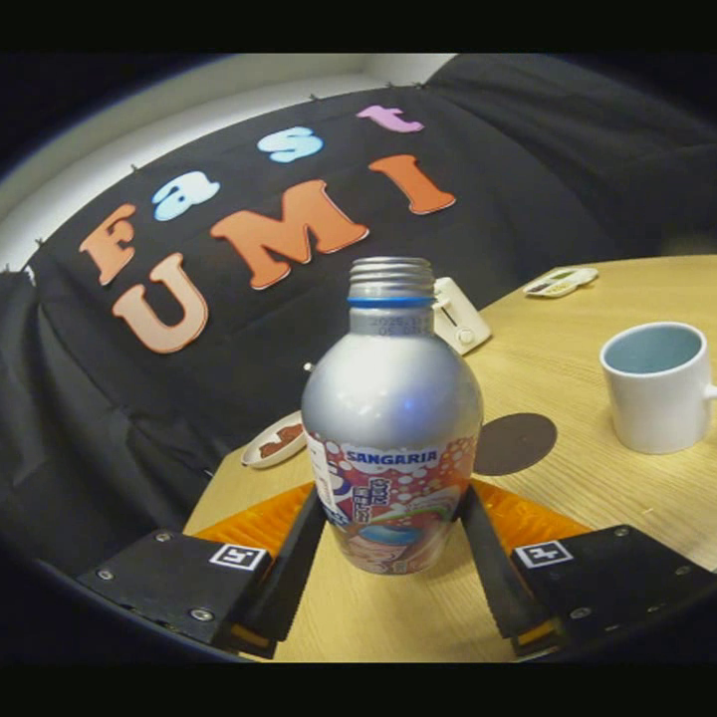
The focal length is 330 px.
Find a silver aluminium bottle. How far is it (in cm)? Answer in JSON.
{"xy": [391, 398], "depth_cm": 9.3}
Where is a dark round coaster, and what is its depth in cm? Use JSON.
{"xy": [515, 443], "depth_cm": 25.7}
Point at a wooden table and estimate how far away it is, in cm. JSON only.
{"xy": [633, 498], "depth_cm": 13.9}
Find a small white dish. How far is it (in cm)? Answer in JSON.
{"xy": [270, 436], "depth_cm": 65.5}
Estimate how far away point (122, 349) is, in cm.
70.0
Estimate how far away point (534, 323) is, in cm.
45.2
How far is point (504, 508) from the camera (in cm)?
10.8
